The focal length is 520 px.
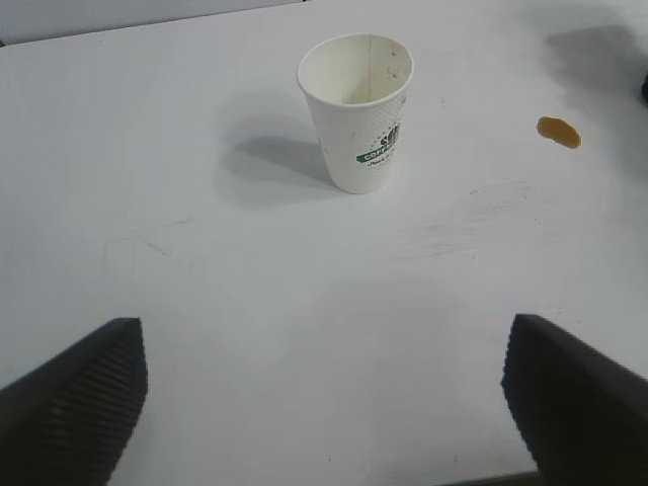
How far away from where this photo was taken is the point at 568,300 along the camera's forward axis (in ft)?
1.310

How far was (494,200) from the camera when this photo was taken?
1.507 ft

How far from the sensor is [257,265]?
0.441m

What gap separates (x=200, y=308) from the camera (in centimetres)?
42.1

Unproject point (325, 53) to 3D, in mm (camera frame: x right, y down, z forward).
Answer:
(-4, -148, 441)

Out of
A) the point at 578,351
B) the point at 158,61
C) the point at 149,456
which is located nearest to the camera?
the point at 578,351

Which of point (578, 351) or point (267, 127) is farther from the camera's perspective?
point (267, 127)

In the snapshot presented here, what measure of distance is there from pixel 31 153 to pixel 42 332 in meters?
0.225

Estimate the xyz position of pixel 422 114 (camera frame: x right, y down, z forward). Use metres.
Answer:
(0.094, -0.117, 0.536)

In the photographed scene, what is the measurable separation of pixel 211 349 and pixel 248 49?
39.4cm

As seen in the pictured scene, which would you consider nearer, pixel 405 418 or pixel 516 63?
pixel 405 418

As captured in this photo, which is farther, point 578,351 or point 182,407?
point 182,407

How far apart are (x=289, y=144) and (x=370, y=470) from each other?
12.35 inches

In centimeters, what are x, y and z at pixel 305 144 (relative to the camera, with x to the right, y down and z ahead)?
(-2.6, -8.6, 52.6)

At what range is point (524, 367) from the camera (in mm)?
114

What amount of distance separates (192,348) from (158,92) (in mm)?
331

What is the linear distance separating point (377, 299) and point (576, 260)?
0.531ft

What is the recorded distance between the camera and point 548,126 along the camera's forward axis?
0.510 m

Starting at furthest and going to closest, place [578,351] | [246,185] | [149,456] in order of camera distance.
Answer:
[246,185], [149,456], [578,351]

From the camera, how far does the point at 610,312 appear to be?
0.392 m

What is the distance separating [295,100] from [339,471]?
378 mm

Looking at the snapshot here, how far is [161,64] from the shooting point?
63.4 centimetres

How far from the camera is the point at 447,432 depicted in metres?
0.350
